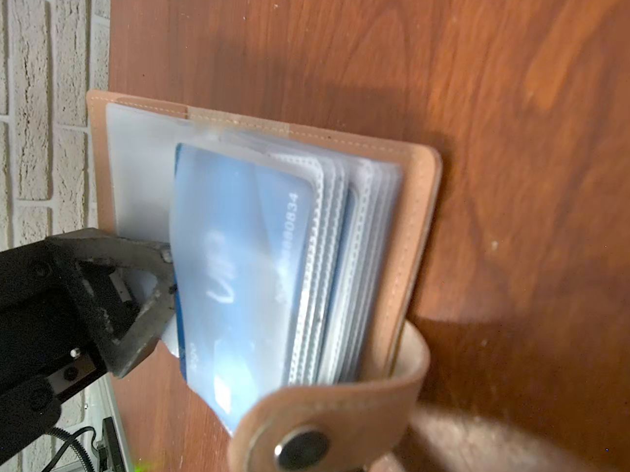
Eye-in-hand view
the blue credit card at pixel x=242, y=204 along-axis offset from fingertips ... 2.2 cm
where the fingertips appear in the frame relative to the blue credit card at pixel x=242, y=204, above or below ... below
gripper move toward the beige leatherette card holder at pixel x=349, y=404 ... right: 0.6 cm, up: 3.0 cm, back: 1.8 cm
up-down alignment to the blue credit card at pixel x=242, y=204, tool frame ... up: 5.4 cm
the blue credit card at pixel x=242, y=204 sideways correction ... left: 2.2 cm
